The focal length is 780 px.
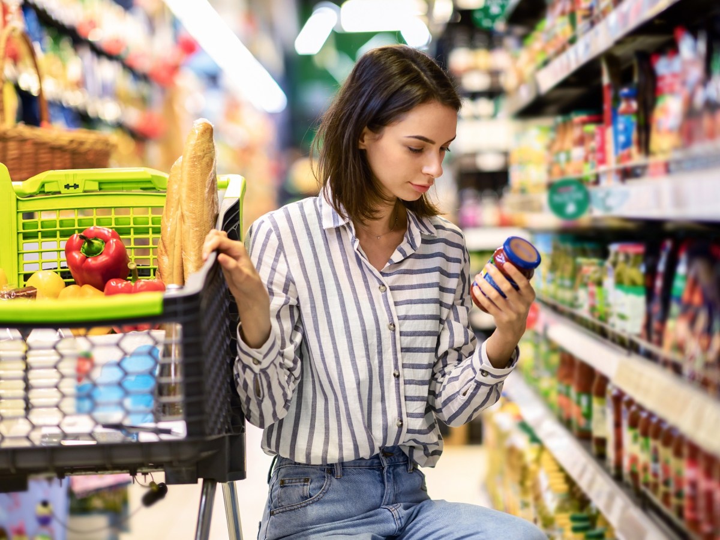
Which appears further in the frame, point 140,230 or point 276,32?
point 276,32

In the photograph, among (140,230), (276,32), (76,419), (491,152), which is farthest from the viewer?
(276,32)

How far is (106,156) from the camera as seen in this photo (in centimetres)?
257

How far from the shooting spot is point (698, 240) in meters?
1.63

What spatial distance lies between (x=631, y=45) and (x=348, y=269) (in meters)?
1.03

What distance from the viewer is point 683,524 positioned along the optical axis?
1.62 metres

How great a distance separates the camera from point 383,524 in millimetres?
1507

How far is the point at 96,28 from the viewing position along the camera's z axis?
4.99 m

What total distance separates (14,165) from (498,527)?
1.57m

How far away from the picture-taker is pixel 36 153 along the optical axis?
2.17m

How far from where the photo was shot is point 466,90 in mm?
5355

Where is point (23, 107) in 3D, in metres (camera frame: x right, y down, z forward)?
(-1.47, -0.71, 3.42)

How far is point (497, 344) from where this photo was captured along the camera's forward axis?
1.55m

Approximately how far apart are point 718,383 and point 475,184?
4.52 meters

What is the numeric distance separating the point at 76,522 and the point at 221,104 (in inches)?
351

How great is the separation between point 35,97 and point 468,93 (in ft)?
9.69

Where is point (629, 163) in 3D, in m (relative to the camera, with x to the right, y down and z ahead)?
(0.69, -0.27, 2.00)

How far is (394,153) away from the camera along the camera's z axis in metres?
1.58

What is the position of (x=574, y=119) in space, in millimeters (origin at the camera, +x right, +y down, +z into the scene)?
(724, -509, 2641)

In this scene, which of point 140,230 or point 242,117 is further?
point 242,117

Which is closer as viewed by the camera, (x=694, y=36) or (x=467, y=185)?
(x=694, y=36)

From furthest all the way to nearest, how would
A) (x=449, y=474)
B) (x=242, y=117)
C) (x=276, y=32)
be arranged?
(x=276, y=32)
(x=242, y=117)
(x=449, y=474)

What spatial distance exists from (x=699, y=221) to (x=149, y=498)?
7.26 ft
